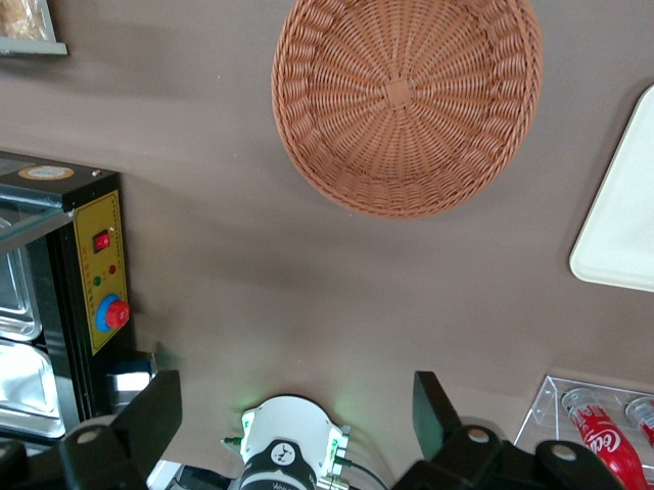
Q: Where does the basket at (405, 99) sit, left or right, with respect to the gripper?
A: right
Q: What's the camera depth reading for the basket (mm)?
A: 485 mm
Q: To point my fingers straight at the basket, up or down in my image?
A: up
